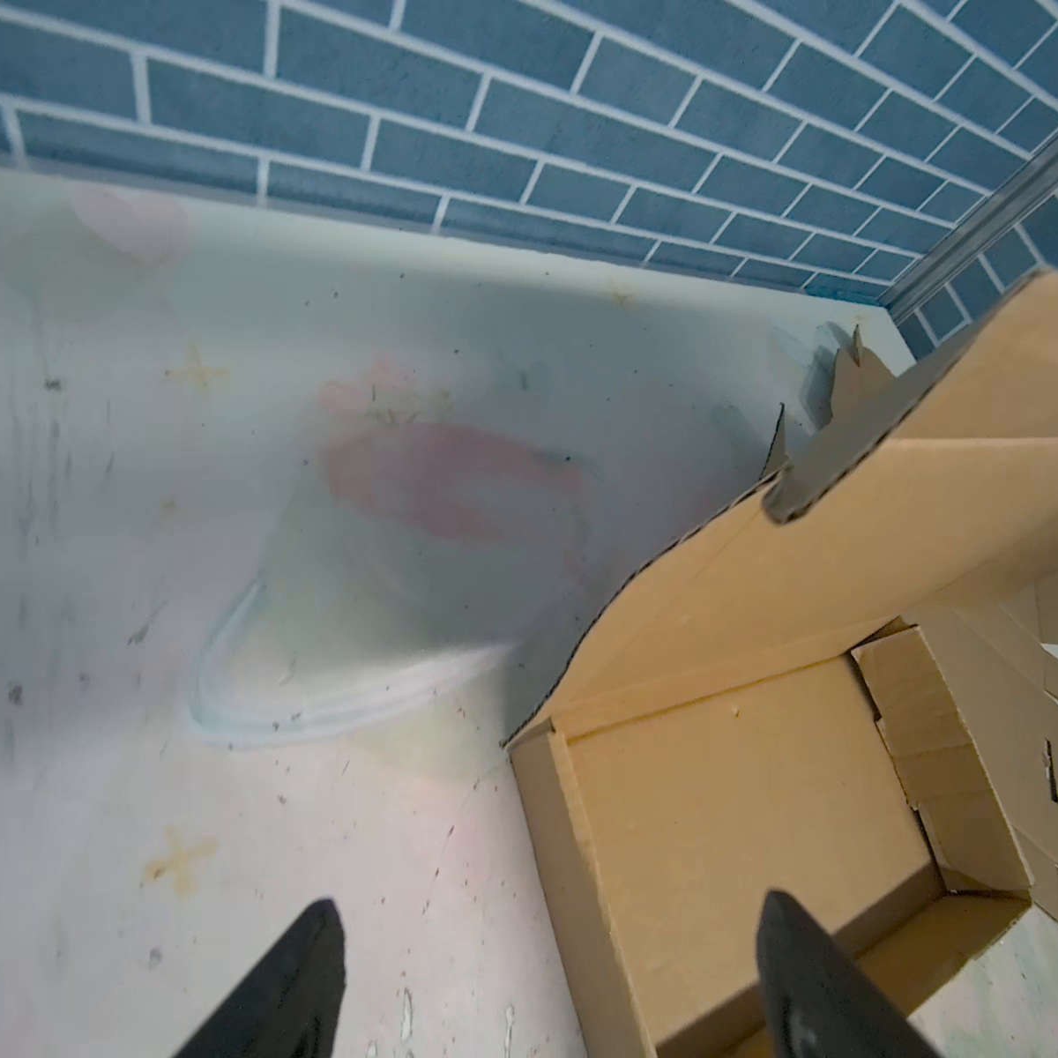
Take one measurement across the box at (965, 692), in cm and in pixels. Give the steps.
True span ≈ 51.5 cm
Edge pixels: (869, 357), (1027, 906)
Span in the image = sqrt((1027 - 869)^2 + (906 - 357)^2) = 571 px
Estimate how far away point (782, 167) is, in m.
0.533
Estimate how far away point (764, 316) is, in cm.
60.1
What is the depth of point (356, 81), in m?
0.358
